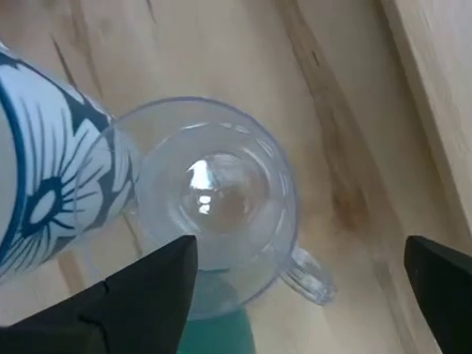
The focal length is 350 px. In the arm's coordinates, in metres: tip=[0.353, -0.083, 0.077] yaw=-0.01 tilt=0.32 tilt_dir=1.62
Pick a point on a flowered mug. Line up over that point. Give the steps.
Flowered mug: at (21, 124)
Going straight down, the gripper lands at: (301, 218)
Offset right in the image ≈ -0.077 m
Offset up in the image ≈ 0.036 m
Image right, in the arm's axes = (cos(yaw), sin(yaw)) = (cos(-0.01), sin(-0.01)) = (1.000, -0.010)
Image up, in the arm's axes = (-sin(yaw), cos(yaw)) = (0.010, 1.000)
Move = offset right * image right + offset up * image up = -0.077 * (1.000, -0.010) + 0.036 * (0.010, 1.000) = (-0.077, 0.037) m
Goal = tip + move = (0.353, -0.083) + (-0.077, 0.037) = (0.276, -0.046) m
Length of the move = sqrt((-0.077)^2 + 0.037^2) = 0.085 m
Lined up already (within 0.02 m)? 0.085 >= 0.02, so no
